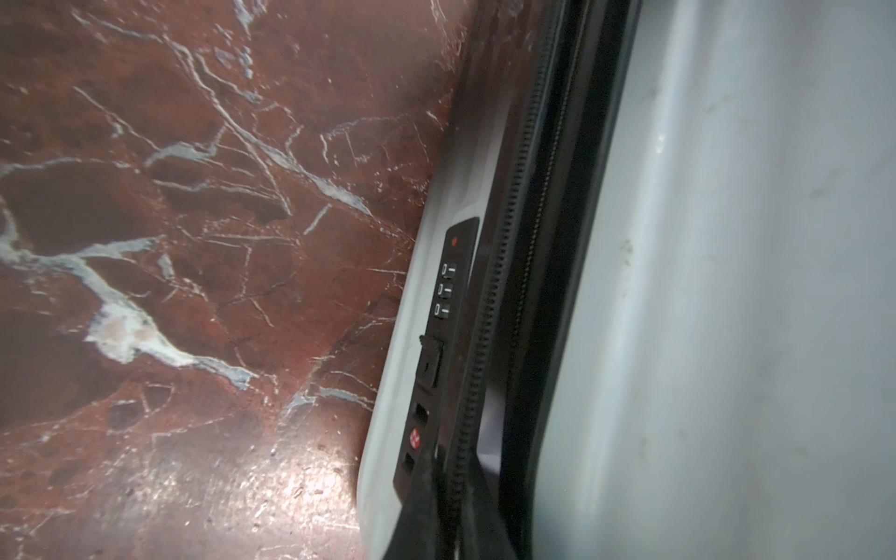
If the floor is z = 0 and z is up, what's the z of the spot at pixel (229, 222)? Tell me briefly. Its height is 0.000 m.
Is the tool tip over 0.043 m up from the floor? Yes.
